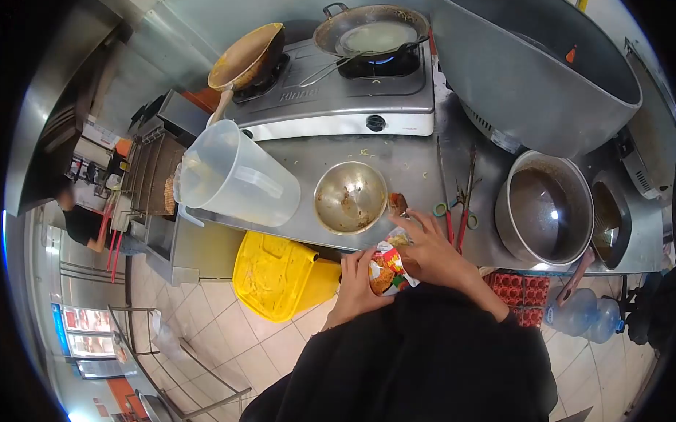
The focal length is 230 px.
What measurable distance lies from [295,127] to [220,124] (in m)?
0.222

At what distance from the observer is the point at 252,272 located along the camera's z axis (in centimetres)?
97.7

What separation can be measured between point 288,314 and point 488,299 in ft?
2.563

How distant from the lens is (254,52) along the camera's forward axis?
0.604m

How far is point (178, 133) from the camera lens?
0.707m

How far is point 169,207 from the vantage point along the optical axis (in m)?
0.738

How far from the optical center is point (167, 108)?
1.942 ft

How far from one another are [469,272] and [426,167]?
0.986 ft

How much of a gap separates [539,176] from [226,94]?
0.816 metres

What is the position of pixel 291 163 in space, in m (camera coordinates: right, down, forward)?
(-0.136, -0.140, 0.641)

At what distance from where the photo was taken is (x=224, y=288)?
159.8 cm

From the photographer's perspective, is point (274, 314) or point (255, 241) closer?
point (274, 314)

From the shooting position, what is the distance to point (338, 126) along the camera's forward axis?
54.0 centimetres

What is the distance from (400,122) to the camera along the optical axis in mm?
479

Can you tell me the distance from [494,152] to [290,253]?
2.627ft

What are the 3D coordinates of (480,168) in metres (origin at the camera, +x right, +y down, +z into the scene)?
(0.365, -0.111, 0.487)

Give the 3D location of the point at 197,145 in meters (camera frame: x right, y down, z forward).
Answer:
(-0.330, -0.152, 0.432)

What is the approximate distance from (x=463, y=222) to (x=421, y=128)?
0.773 feet

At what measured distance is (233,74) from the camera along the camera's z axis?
610 millimetres
